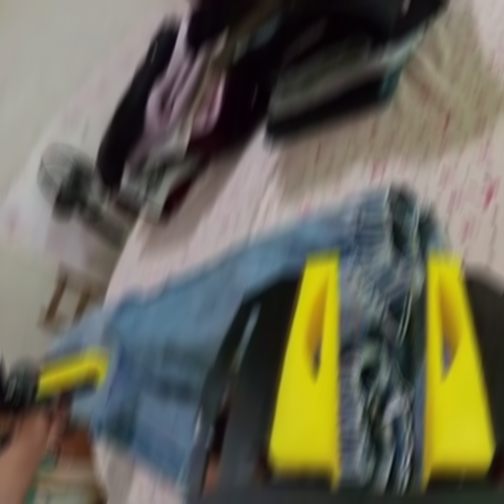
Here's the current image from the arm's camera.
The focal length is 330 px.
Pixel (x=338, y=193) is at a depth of 48.6 cm.
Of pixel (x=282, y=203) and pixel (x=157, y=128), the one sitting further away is pixel (x=157, y=128).
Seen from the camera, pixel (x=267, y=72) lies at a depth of 55.6 cm.
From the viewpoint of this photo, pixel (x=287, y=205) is 57.2 cm away.
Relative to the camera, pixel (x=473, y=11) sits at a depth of 48.5 cm.
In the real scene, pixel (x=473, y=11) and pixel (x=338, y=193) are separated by 51.2 cm, point to point.
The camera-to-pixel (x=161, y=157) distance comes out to 88.2 cm.
